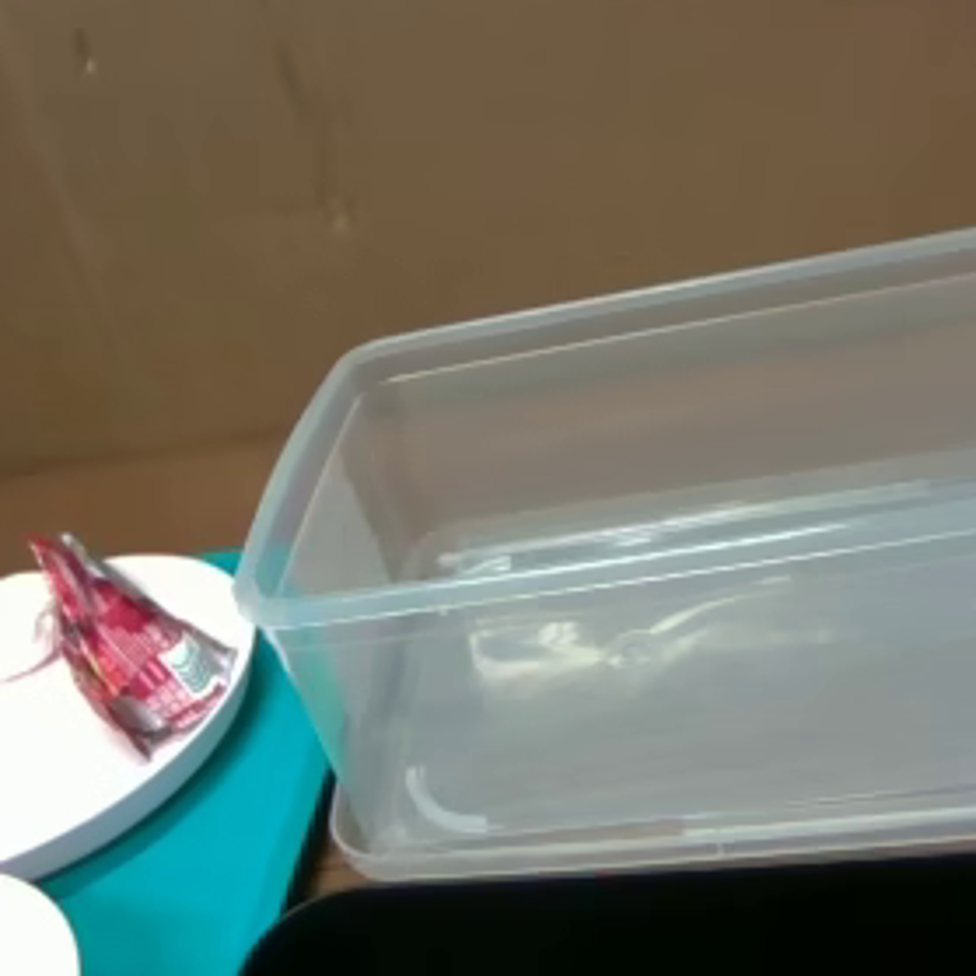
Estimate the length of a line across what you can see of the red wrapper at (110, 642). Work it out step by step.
Real size ≈ 4.3 cm
Opposite edges: (80, 686), (144, 595)
Size in the image = √((144 - 80)² + (686 - 595)²) = 111 px
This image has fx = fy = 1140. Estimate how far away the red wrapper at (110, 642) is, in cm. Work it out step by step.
Depth = focal length · real size / size in the image = 1140 · 4.3 / 111 = 44.2 cm
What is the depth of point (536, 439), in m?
0.46
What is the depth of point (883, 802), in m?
0.32
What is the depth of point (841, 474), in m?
0.46
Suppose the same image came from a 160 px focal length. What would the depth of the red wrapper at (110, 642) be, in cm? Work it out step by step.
Depth = focal length · real size / size in the image = 160 · 4.3 / 111 = 6.2 cm
